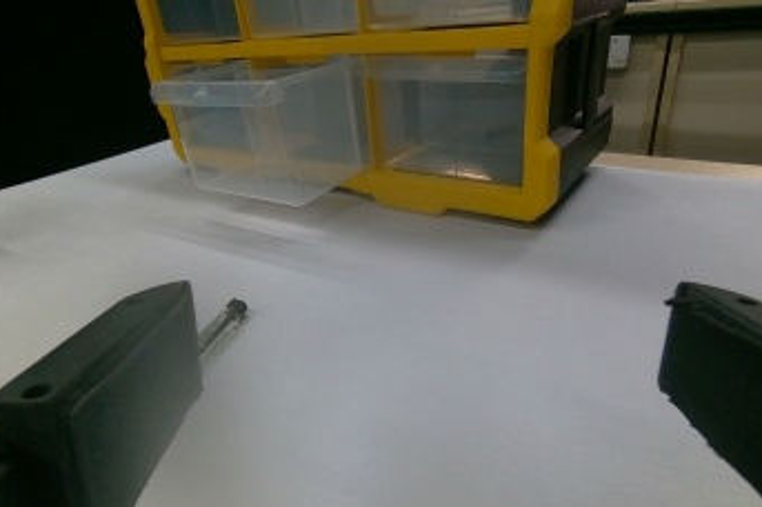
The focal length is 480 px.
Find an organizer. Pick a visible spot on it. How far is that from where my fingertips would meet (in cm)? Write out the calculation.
Where the fingertips would meet: pixel (421, 294), depth: about 11.2 cm
Organizer: pixel (425, 105), depth: about 33.0 cm
Ahead = object depth - fingertip depth = 33.0 - 11.2 = 21.8 cm
Right of the fingertips: about 2.0 cm
Down from the fingertips: about -11.6 cm
Distance = sqrt(ahead^2 + right^2 + down^2) = sqrt(21.8^2 + 2.0^2 + (-11.6)^2) = 24.8 cm
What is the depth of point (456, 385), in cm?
19.6
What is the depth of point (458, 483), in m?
0.157
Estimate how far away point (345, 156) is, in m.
0.343
